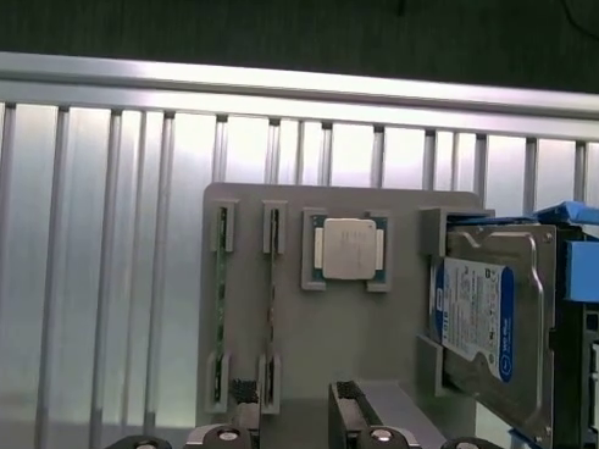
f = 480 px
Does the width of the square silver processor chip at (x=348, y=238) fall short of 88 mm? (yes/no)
yes
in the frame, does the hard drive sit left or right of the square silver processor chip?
right
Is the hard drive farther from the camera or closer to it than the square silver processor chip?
closer
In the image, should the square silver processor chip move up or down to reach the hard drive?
down
